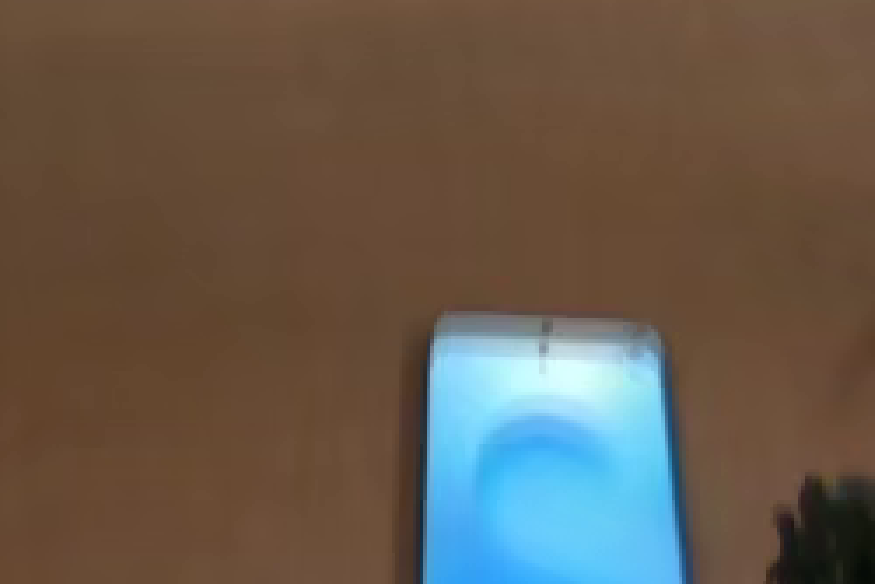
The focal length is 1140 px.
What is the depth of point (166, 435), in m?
0.36
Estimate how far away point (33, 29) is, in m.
0.49
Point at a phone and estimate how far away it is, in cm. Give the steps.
Pixel: (554, 575)
Endpoints: (425, 533), (680, 533)
Span in the image = 680 - 425 = 255 px
Physical span ≈ 7.4 cm
Distance = focal length × physical span / span in the image = 1140 × 7.4 / 255 = 33.1 cm
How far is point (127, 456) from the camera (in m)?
0.36
